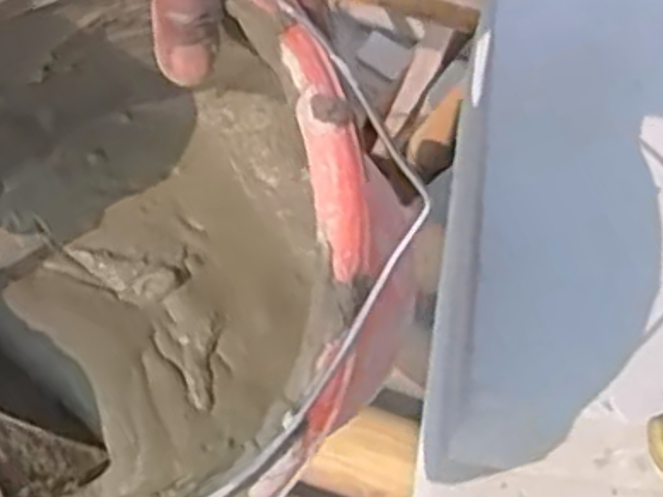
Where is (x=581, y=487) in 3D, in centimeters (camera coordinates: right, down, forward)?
(14.7, 13.8, 60.8)

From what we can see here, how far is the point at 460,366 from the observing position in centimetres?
58.4

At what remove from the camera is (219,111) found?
0.471 metres

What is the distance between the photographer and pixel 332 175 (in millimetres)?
319

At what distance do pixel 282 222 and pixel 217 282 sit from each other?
0.040 m

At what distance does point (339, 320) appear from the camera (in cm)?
31.2

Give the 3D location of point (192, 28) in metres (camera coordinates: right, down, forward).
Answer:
(-0.048, -0.076, 0.342)

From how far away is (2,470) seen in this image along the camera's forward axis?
0.425m

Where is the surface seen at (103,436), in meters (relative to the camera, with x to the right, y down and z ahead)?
(-0.089, 0.072, 0.410)

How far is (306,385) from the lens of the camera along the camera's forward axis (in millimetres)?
313

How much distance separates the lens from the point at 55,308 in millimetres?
430

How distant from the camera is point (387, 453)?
727 mm

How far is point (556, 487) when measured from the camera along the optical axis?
610mm
